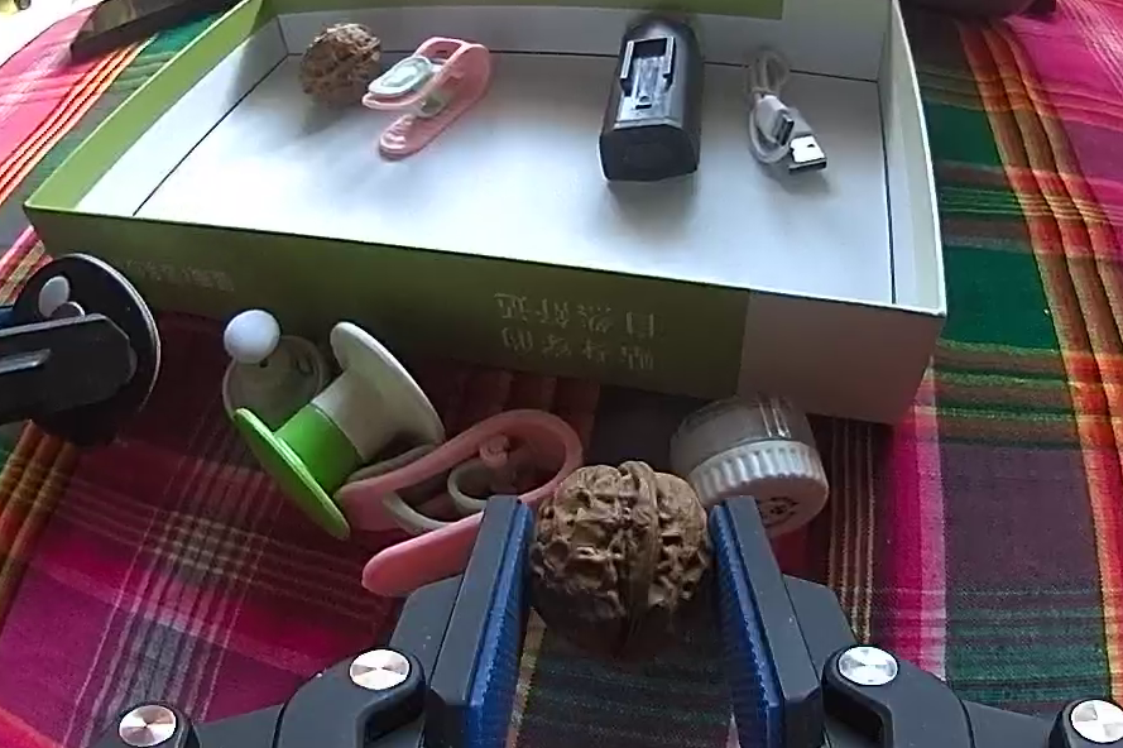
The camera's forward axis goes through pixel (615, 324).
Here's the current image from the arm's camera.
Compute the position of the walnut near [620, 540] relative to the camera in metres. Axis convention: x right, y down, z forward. [0.001, 0.030, 0.105]
